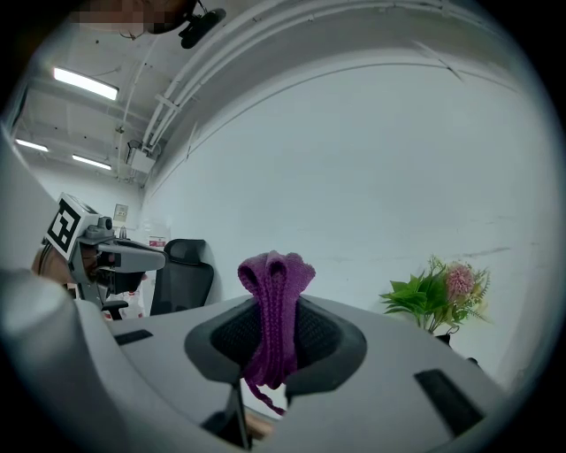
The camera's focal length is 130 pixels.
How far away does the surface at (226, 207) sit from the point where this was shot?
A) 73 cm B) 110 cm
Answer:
A
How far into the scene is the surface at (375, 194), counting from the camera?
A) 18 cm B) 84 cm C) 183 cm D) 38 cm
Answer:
D
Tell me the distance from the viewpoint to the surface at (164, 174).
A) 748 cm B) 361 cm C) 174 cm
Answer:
C
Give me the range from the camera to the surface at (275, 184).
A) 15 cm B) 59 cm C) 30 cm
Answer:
B
